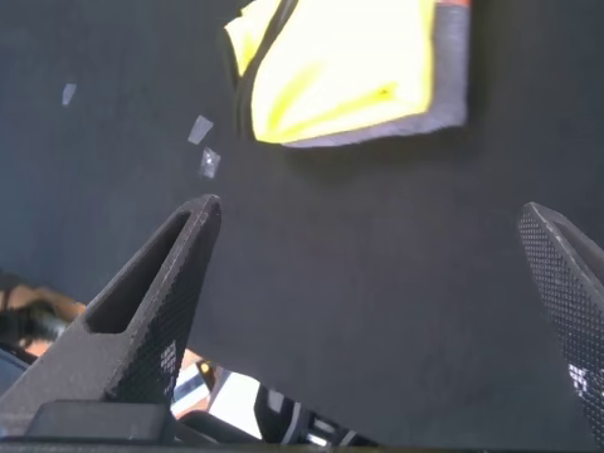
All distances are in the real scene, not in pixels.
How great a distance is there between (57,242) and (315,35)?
401 mm

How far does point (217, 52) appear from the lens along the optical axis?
1.384 feet

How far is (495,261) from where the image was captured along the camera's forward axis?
0.300m

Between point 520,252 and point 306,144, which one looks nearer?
point 520,252

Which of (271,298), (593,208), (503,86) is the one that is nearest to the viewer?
(593,208)

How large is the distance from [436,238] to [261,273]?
6.36 inches

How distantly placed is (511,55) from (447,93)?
75 mm

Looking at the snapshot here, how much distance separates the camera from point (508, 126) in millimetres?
303

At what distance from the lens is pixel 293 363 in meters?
0.363

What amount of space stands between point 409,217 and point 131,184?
1.002ft

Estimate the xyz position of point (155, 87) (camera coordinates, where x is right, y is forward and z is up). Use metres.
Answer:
(-0.157, 0.455, 0.150)

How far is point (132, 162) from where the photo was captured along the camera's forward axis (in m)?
0.462

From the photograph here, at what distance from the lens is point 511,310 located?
0.293m

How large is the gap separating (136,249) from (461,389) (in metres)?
0.348

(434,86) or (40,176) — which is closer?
(434,86)

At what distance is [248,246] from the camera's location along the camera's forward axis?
0.391m

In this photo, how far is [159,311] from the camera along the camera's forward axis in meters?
0.089

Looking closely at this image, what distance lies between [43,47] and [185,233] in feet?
1.854

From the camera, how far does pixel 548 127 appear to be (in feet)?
0.957

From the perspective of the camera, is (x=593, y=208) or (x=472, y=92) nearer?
(x=593, y=208)

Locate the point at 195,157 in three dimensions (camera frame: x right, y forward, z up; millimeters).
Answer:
(-107, 425, 69)

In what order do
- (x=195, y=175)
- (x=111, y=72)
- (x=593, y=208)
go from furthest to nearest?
(x=111, y=72), (x=195, y=175), (x=593, y=208)

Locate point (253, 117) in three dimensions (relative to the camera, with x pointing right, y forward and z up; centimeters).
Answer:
(-3.5, 30.9, 8.1)
